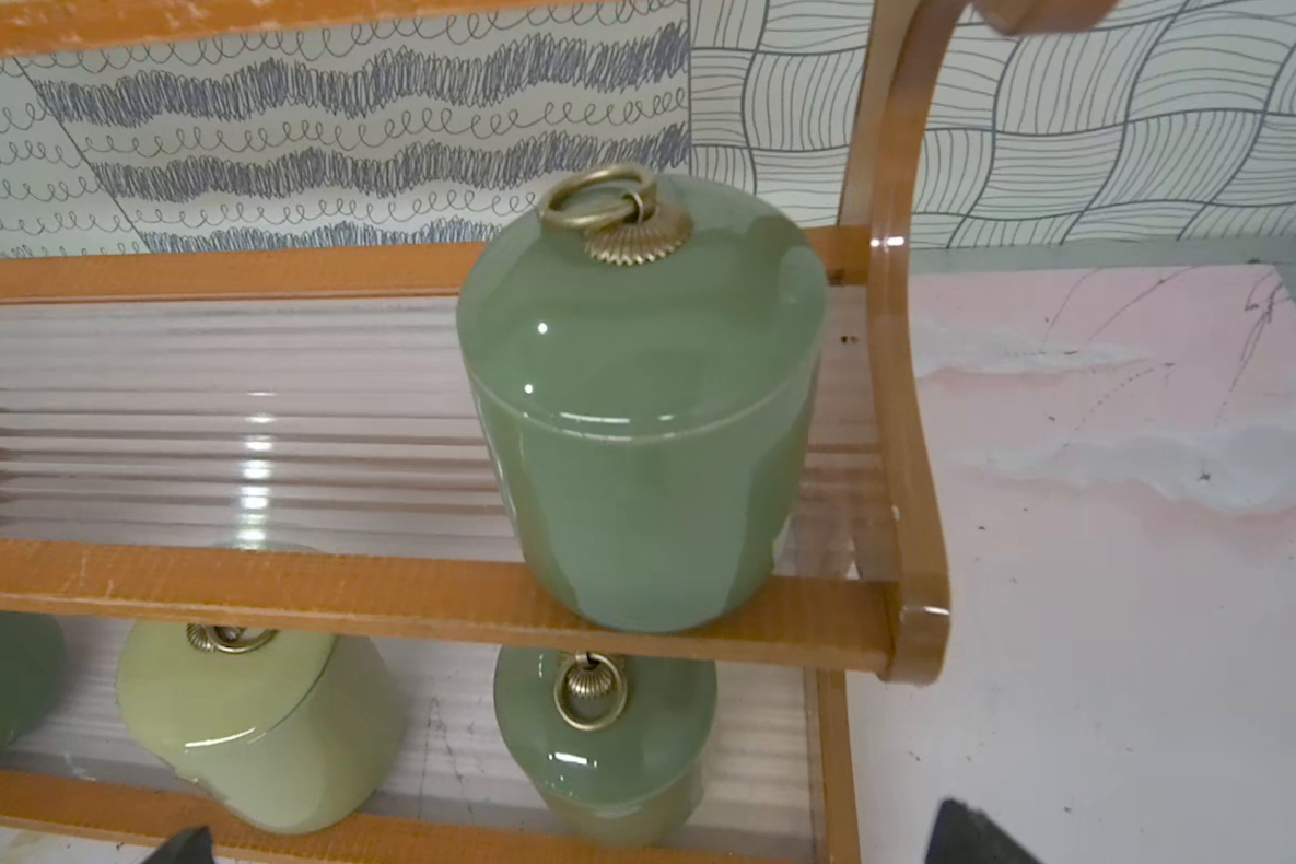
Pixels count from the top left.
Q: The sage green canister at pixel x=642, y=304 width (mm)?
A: Looks like 67 mm.
